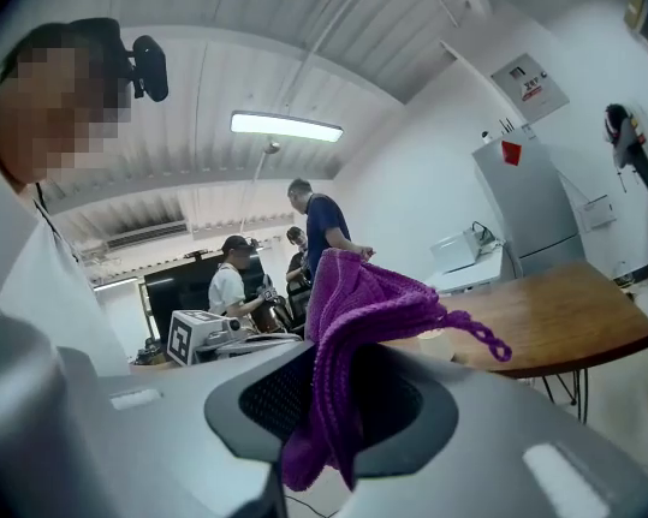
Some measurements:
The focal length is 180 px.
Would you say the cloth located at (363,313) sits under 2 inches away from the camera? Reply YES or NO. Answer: NO
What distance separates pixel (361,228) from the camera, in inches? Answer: 116.3 inches
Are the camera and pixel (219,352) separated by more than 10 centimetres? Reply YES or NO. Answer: YES
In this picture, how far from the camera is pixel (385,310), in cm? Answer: 7.5 centimetres
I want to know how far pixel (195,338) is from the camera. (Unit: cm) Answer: 19.0 centimetres
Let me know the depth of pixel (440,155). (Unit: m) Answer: 1.707 metres
